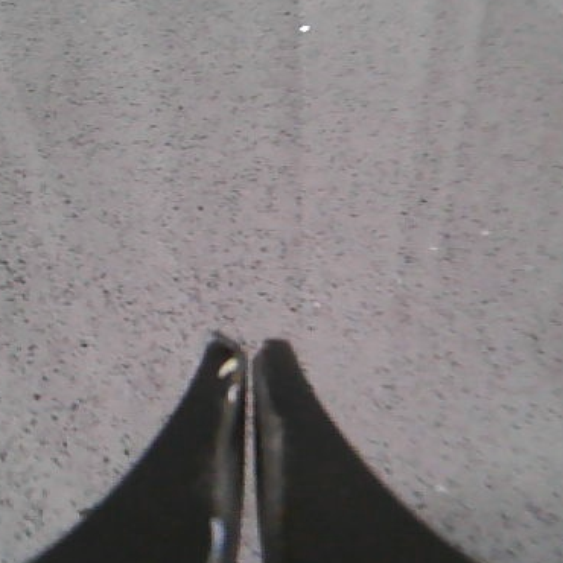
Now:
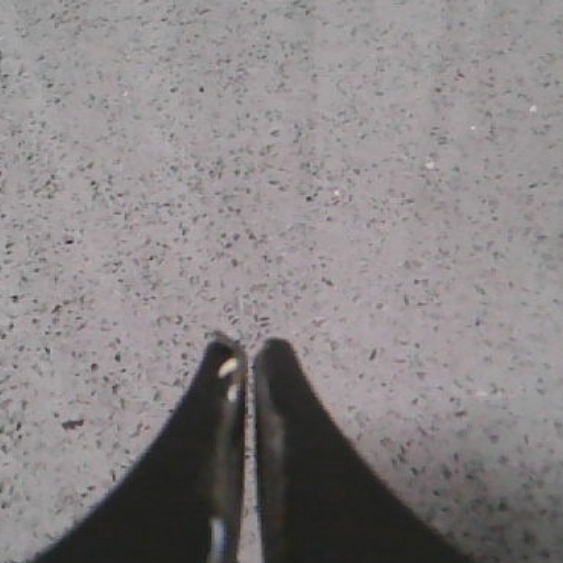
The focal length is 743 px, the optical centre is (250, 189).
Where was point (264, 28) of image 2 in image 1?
[254, 153]
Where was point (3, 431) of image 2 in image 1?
[27, 517]
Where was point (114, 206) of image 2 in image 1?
[124, 313]
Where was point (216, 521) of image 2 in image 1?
on the gripper
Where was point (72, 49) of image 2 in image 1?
[87, 169]
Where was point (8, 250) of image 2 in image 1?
[30, 352]
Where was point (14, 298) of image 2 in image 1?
[36, 397]
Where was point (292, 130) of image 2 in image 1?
[279, 246]
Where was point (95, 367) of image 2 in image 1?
[106, 460]
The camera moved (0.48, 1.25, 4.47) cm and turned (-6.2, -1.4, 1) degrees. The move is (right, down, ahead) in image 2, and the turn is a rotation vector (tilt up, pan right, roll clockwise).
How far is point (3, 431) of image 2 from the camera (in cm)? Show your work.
Same point in image 1: (27, 517)
Lens distortion: small
With the camera's turn undone = (27, 517) rotated by (6.2, 1.4, -1) degrees = (60, 427)
Disparity in x = 60 - 3 = 57 px
Pixels from centre = 60 - 250 = -190 px
Depth = (focal length * move right - pixels from centre * move ahead) / disparity = (743 * 0.48 - (-190) * 4.47) / 57 = (356.64 - (-849.3)) / 57 = 1205.94 / 57 = 21.2 cm
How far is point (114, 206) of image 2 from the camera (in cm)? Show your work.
Same point in image 1: (124, 313)
Lens distortion: small
With the camera's turn undone = (124, 313) rotated by (6.2, 1.4, -1) degrees = (145, 233)
Disparity in x = 145 - 114 = 31 px
Pixels from centre = 145 - 250 = -105 px
Depth = (focal length * move right - pixels from centre * move ahead) / disparity = (743 * 0.48 - (-105) * 4.47) / 31 = (356.64 - (-469.35)) / 31 = 825.99 / 31 = 26.6 cm
